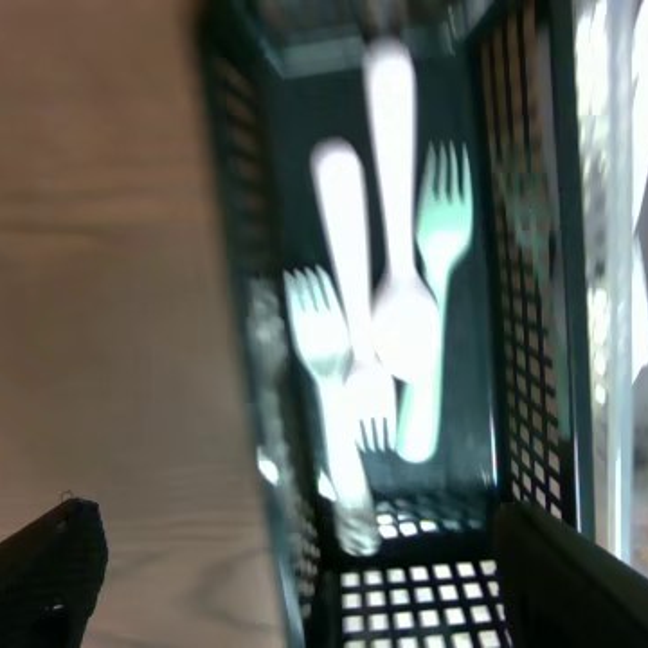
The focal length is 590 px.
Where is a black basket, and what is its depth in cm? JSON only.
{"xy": [414, 594], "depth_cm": 29.8}
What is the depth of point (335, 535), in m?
0.328
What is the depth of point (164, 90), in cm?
29.2
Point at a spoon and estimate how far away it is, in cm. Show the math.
Location: (405, 314)
Opposite edges: (395, 39), (408, 379)
Size in the image = sqrt((408 - 395)^2 + (379 - 39)^2) = 340 px
True size: about 16.8 cm
Distance from the camera = focal length * true size / size in the image = 590 * 16.8 / 340 = 29.2 cm
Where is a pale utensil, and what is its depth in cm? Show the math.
Location: (447, 182)
Opposite edges: (422, 461), (452, 145)
Size in the image = sqrt((452 - 422)^2 + (461 - 145)^2) = 317 px
True size: about 16.5 cm
Distance from the camera = focal length * true size / size in the image = 590 * 16.5 / 317 = 30.7 cm
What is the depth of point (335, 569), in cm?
32.2
